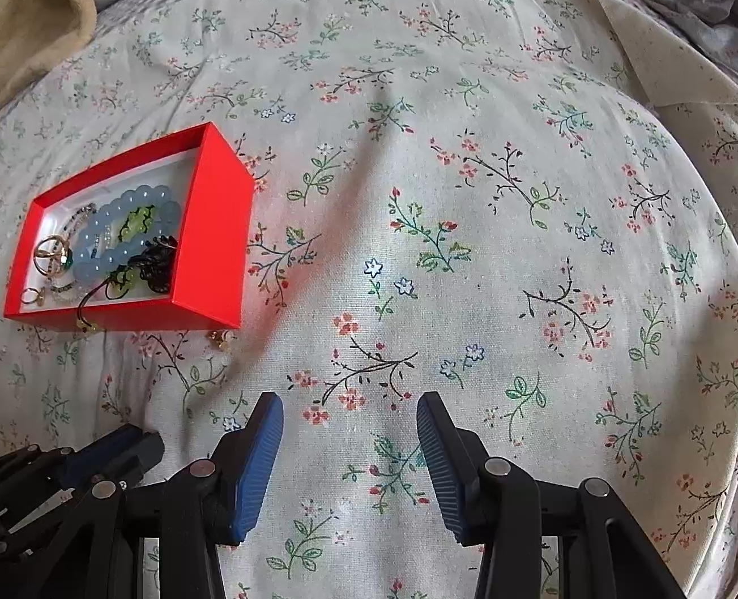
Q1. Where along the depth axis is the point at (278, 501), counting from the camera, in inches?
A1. 5.6 in

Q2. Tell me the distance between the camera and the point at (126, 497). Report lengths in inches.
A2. 2.3 in

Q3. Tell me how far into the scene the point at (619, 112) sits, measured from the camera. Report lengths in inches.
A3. 7.4 in

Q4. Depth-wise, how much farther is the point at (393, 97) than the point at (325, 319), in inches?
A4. 1.5 in

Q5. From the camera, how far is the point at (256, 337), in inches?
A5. 6.6 in

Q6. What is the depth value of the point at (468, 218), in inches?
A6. 7.0 in

